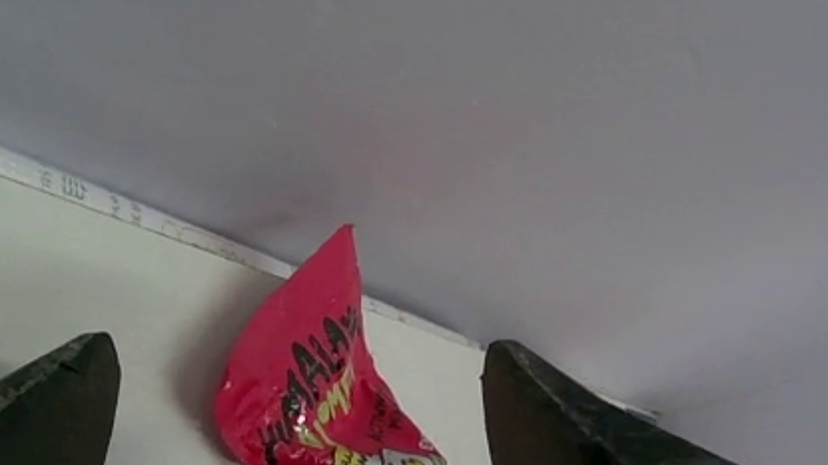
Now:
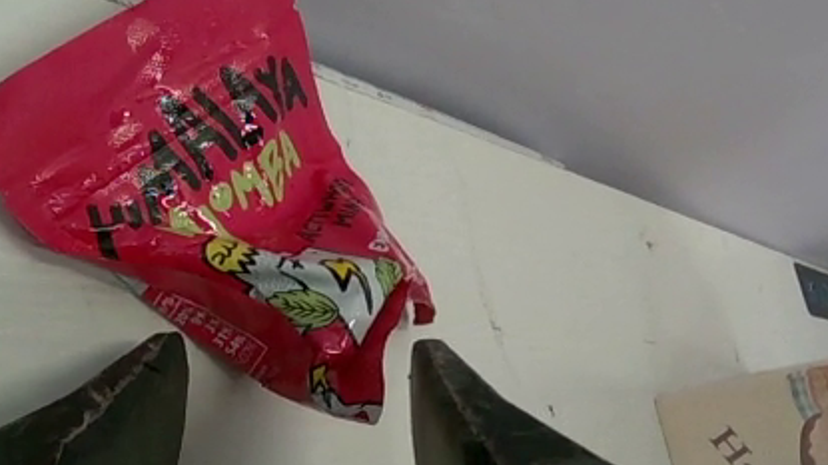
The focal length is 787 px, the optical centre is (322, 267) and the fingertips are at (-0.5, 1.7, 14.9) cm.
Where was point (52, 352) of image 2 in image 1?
out of view
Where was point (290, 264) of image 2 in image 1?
out of view
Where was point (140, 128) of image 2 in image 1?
[284, 368]
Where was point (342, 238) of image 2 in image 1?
[398, 438]
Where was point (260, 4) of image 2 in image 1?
[342, 269]
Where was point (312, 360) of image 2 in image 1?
out of view
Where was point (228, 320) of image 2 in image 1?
out of view
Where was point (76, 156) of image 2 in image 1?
[254, 392]
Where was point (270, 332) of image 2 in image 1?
out of view
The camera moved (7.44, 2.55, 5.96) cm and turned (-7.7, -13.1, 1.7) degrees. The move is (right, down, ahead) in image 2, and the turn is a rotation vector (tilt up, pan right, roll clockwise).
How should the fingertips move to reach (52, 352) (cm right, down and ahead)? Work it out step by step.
In image 1: out of view, so can't triangulate
Depth: about 13.7 cm
Right of the camera = (x - centre x) * depth / focal length = (52 - 322) * 13.7 / 787 = -4.7 cm
Down from the camera = (y - centre y) * depth / focal length = (352 - 267) * 13.7 / 787 = 1.5 cm
Offset = (right, down, depth) - fingertips = (-4.7, 1.5, 13.7) - (-0.5, 1.7, 14.9) = (-4.2, -0.2, -1.2) cm
Between the fingers? maybe
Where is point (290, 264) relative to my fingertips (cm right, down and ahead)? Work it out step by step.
In image 1: out of view, so can't triangulate
Depth: about 15.3 cm
Right of the camera = (x - centre x) * depth / focal length = (290 - 322) * 15.3 / 787 = -0.6 cm
Down from the camera = (y - centre y) * depth / focal length = (264 - 267) * 15.3 / 787 = -0.1 cm
Offset = (right, down, depth) - fingertips = (-0.6, -0.1, 15.3) - (-0.5, 1.7, 14.9) = (-0.1, -1.8, 0.4) cm
Between the fingers? no
